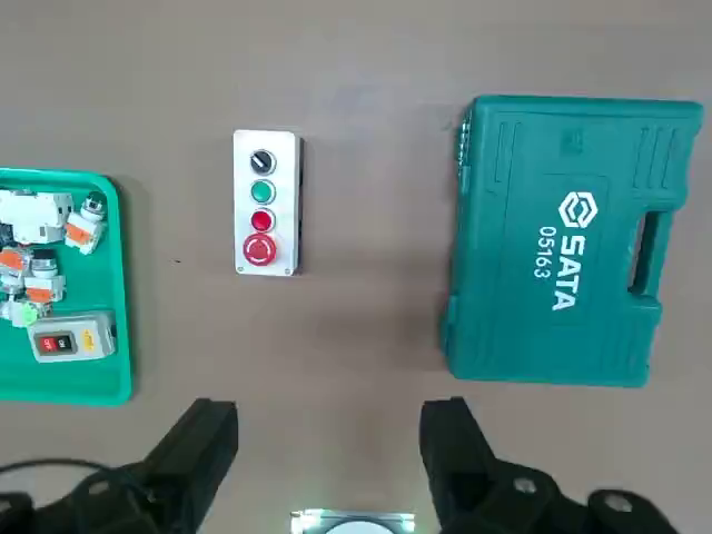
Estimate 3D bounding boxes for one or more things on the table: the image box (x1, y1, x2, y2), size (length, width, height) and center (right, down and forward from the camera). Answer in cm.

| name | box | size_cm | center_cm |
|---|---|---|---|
| green plastic tool case | [441, 96, 702, 386] | [33.5, 25.9, 7.6] | [24.6, -2.8, 53.3] |

